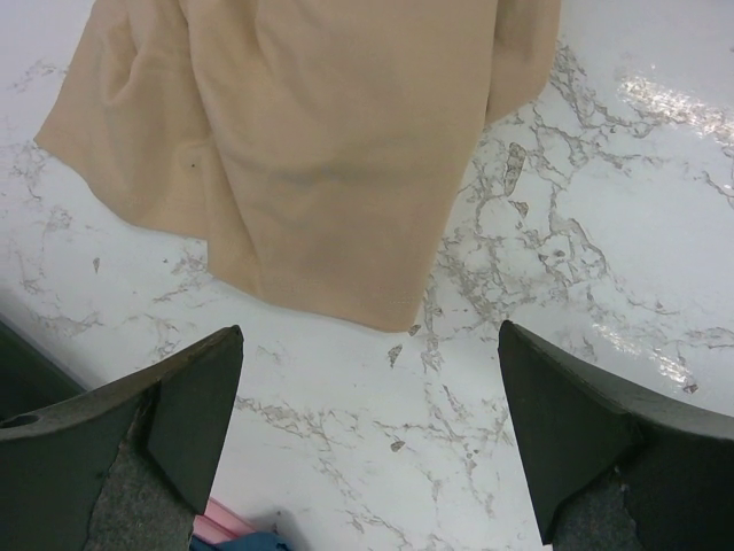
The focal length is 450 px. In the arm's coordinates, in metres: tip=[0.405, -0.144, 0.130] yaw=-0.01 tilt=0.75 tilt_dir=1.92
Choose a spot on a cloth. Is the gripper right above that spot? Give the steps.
Cloth: pixel (299, 134)
Going straight down, the gripper lands at: (431, 277)
Offset right in the image ~ -0.068 m
Offset up in the image ~ 0.076 m
Image right, in the arm's axes = (cos(yaw), sin(yaw)) = (cos(-0.01), sin(-0.01)) = (1.000, -0.010)
Image up, in the arm's axes = (-sin(yaw), cos(yaw)) = (0.010, 1.000)
Move = offset right * image right + offset up * image up = -0.068 * (1.000, -0.010) + 0.076 * (0.010, 1.000) = (-0.067, 0.077) m
Target = tip + move = (0.405, -0.144) + (-0.067, 0.077) = (0.338, -0.067) m
Distance to move = sqrt((-0.067)**2 + 0.077**2) = 0.102 m
Lined up (within 0.02 m)? 0.102 >= 0.02, so no
